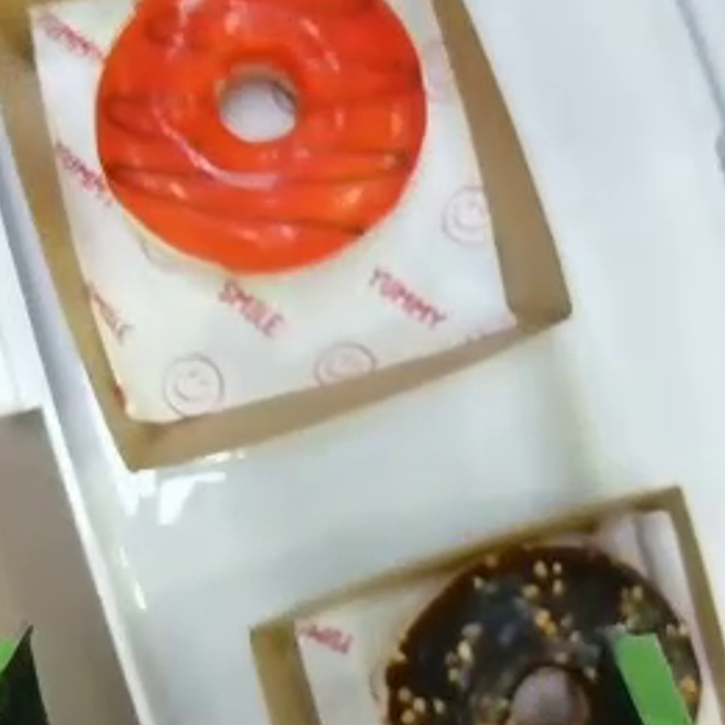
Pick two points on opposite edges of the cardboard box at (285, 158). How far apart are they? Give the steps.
True size ≈ 13.5 cm
Edges: (42, 240), (495, 89)
Apparent size = √((495 − 42)² + (240 − 89)²) = 478 px
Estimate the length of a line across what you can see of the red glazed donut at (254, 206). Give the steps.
True size ≈ 8.9 cm
Edges: (98, 112), (426, 112)
Apparent size = 426 − 98 = 328 px
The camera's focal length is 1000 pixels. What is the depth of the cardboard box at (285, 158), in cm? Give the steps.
Depth = focal length × true size ÷ apparent size = 1000 × 13.5 ÷ 478 = 28.2 cm
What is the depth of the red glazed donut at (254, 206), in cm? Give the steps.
Depth = focal length × true size ÷ apparent size = 1000 × 8.9 ÷ 328 = 27.1 cm
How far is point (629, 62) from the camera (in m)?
0.299
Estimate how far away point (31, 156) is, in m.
0.275
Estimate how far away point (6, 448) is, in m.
0.292
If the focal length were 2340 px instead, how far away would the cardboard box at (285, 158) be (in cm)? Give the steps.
Depth = focal length × true size ÷ apparent size = 2340 × 13.5 ÷ 478 = 66.1 cm
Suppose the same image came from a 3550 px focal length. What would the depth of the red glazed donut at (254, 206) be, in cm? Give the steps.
Depth = focal length × true size ÷ apparent size = 3550 × 8.9 ÷ 328 = 96.3 cm
